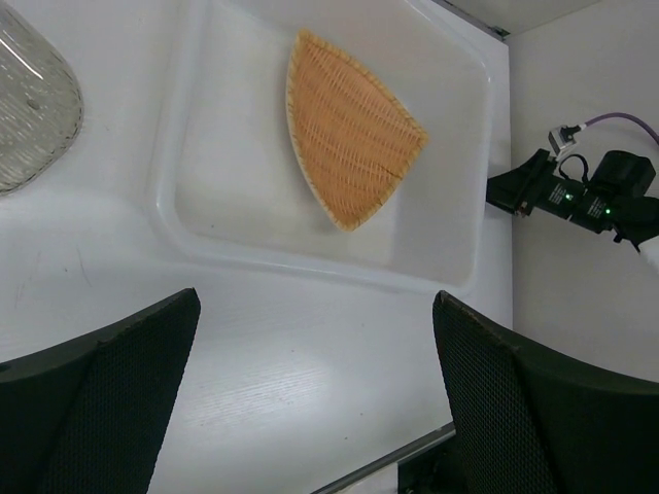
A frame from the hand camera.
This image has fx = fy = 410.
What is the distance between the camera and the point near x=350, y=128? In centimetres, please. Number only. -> 50.7
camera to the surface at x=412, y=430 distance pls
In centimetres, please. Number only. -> 61.6
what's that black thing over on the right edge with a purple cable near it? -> looks like another robot arm or gripper
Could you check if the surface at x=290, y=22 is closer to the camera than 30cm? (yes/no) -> No
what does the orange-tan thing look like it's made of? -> it looks like it's woven from wicker or something similar.
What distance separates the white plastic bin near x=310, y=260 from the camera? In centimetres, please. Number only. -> 33.8
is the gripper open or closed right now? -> it's open
